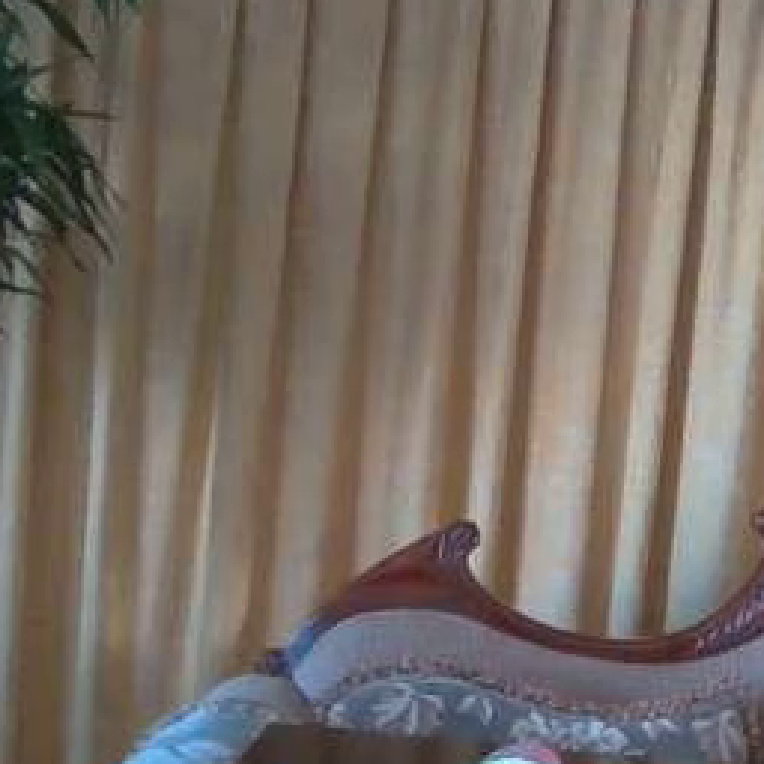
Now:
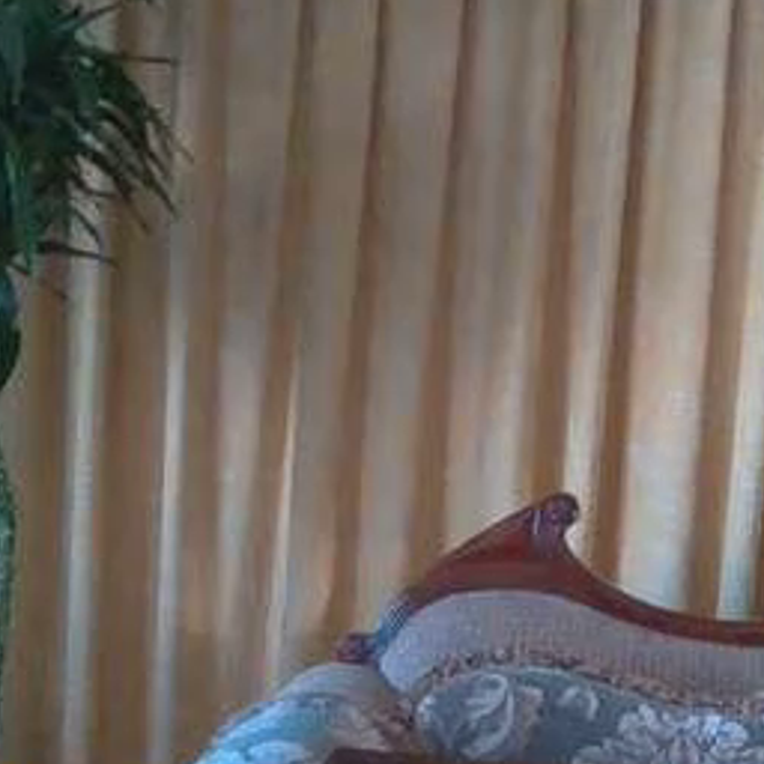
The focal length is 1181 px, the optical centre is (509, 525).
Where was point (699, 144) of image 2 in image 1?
[596, 205]
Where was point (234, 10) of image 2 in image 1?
[166, 64]
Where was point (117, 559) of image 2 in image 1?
[40, 578]
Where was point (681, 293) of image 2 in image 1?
[578, 340]
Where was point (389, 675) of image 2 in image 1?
[303, 686]
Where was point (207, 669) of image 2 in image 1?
[125, 682]
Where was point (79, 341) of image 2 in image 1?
[8, 369]
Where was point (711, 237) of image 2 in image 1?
[606, 289]
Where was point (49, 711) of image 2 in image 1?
out of view
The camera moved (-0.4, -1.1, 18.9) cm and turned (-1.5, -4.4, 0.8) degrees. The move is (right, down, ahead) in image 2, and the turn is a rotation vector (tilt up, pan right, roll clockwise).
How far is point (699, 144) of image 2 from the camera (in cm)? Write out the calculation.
In image 1: (596, 205)
Lens distortion: small
With the camera's turn undone = (596, 205) rotated by (1.5, 4.4, -0.8) degrees = (684, 167)
Parallax in y = 167 − 144 = 23 px
Pixels from centre = 167 − 525 = -358 px
Depth = (focal length × move down − pixels from centre × move ahead) ÷ parallax = (1181 × (-1.1) − (-358) × 18.9) ÷ 23 = (-1299.1 − (-6766.2)) ÷ 23 = 5467.1 ÷ 23 = 237.7 cm
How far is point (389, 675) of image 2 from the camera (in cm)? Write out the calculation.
In image 1: (303, 686)
Lens distortion: small
With the camera's turn undone = (303, 686) rotated by (1.5, 4.4, -0.8) degrees = (398, 655)
Parallax in y = 655 − 675 = -20 px
Pixels from centre = 655 − 525 = 130 px
Depth = (focal length × move down − pixels from centre × move ahead) ÷ parallax = (1181 × (-1.1) − 130 × 18.9) ÷ (-20) = (-1299.1 − 2457) ÷ (-20) = -3756.1 ÷ (-20) = 187.8 cm
